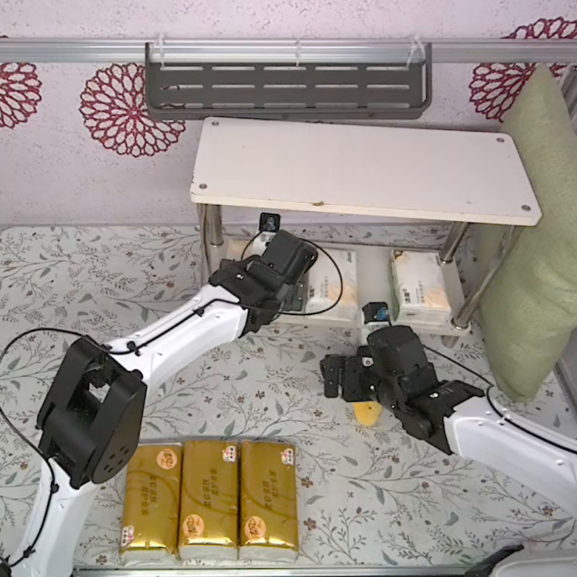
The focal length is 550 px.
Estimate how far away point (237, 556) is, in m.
0.784
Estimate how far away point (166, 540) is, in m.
0.749
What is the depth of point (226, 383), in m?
0.994
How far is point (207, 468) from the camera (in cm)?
82.2
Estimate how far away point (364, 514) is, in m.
0.848
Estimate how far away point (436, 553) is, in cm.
81.4
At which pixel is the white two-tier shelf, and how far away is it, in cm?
(420, 173), 83.8 cm
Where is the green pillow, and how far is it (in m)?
(546, 276), 0.775 m
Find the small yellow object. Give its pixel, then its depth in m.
(367, 414), 0.929 m
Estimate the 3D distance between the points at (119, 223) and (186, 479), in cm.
64.5
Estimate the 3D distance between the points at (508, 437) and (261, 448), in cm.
37.8
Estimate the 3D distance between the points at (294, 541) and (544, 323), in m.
0.490
